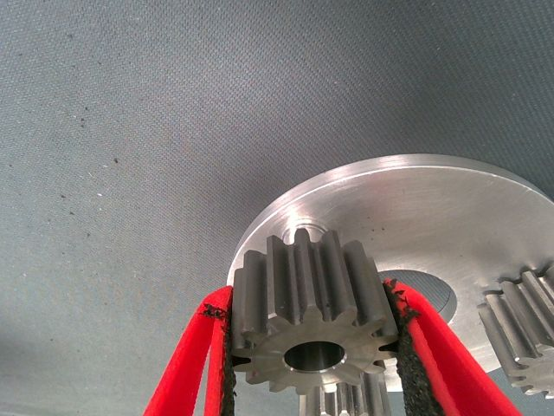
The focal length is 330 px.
**Need depth of the spot at (401, 164) from the camera. No need to be exact.**
About 10 cm

**Is it the smaller gear seen at (312, 316) or the silver plate seen at (407, 209) that's farther from the camera?**
The silver plate

**Guess how far the spot at (523, 179) is from the lens. No need to be exact.**
About 11 cm

**Give the depth of the spot at (465, 55) relative to the camera. No need to be exact.**
About 9 cm

**How far does the camera sit from the spot at (346, 294)? No need to be exact.**
About 8 cm

